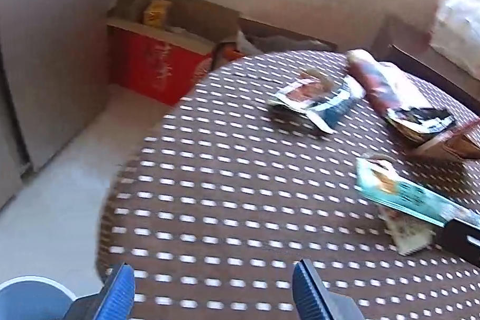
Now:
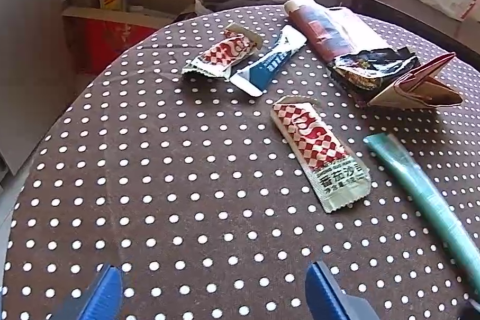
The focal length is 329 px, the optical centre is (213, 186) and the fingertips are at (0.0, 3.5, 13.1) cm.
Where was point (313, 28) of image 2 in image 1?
[370, 80]
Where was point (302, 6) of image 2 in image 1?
[362, 59]
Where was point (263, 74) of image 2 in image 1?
[332, 116]
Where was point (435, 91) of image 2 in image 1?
[468, 148]
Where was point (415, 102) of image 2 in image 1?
[451, 155]
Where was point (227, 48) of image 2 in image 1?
[305, 89]
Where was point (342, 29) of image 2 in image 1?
[394, 85]
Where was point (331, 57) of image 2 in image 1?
[384, 108]
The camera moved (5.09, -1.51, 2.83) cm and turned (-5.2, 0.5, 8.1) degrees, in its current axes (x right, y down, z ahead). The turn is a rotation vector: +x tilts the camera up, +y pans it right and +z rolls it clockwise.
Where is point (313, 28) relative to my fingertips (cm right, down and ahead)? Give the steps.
Match in image 1: (370, 80)
Lens distortion: too large to triangulate
Depth ≈ 25.9 cm
Right of the camera ≈ 8.8 cm
Down from the camera ≈ -14.1 cm
From the fingertips = (right, down, depth) - fingertips = (8.8, -14.1, 25.9) - (0.0, 3.5, 13.1) = (8.8, -17.6, 12.8) cm
Is that point where the fingertips would close? no
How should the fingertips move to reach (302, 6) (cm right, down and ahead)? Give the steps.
Match in image 1: (362, 59)
Lens distortion: too large to triangulate
Depth ≈ 27.3 cm
Right of the camera ≈ 8.6 cm
Down from the camera ≈ -17.3 cm
From the fingertips = (right, down, depth) - fingertips = (8.6, -17.3, 27.3) - (0.0, 3.5, 13.1) = (8.6, -20.8, 14.2) cm
Is that point where the fingertips would close? no
